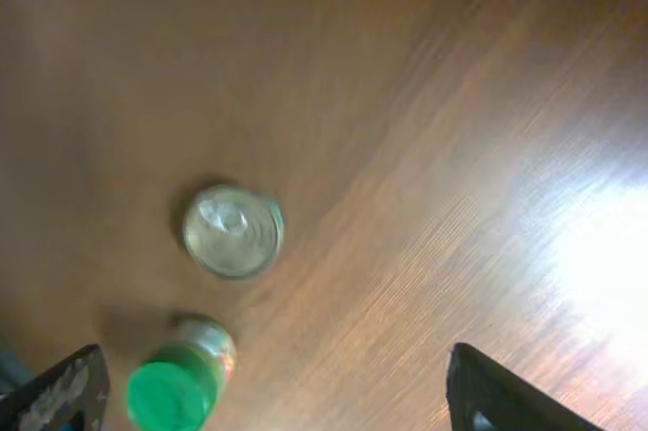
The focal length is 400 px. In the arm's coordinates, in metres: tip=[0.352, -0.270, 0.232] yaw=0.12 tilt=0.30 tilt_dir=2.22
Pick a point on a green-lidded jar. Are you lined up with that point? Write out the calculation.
Green-lidded jar: at (177, 386)
Where the gripper would land: (326, 211)
Error right in the image ≈ -0.101 m
Error up in the image ≈ -0.121 m
Image right, in the arm's axes = (cos(yaw), sin(yaw)) = (cos(0.12), sin(0.12)) = (0.993, 0.120)
Image up, in the arm's axes = (-sin(yaw), cos(yaw)) = (-0.120, 0.993)
Move = error right × image right + error up × image up = -0.101 × (0.993, 0.120) + (-0.121) × (-0.120, 0.993) = (-0.086, -0.132) m
New position = tip + move = (0.352, -0.270) + (-0.086, -0.132) = (0.266, -0.402) m
Distance to move = √((-0.086)² + (-0.132)²) = 0.158 m
Lined up (within 0.02 m)? 0.158 ≥ 0.02, so no
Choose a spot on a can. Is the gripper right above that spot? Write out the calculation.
Can: at (233, 222)
Where the gripper would land: (326, 211)
Error right in the image ≈ -0.071 m
Error up in the image ≈ -0.007 m
Image right, in the arm's axes = (cos(yaw), sin(yaw)) = (cos(0.12), sin(0.12)) = (0.993, 0.120)
Image up, in the arm's axes = (-sin(yaw), cos(yaw)) = (-0.120, 0.993)
Move = error right × image right + error up × image up = -0.071 × (0.993, 0.120) + (-0.007) × (-0.120, 0.993) = (-0.070, -0.015) m
New position = tip + move = (0.352, -0.270) + (-0.070, -0.015) = (0.282, -0.285) m
Distance to move = √((-0.070)² + (-0.015)²) = 0.072 m
Lined up (within 0.02 m)? 0.072 ≥ 0.02, so no
